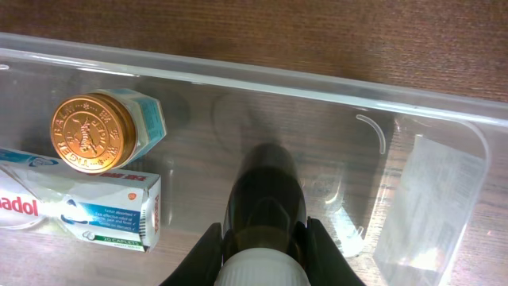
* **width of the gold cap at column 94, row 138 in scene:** 4 cm.
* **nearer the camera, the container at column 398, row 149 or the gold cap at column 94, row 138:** The gold cap.
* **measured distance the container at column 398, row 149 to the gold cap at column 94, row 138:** 18 cm.
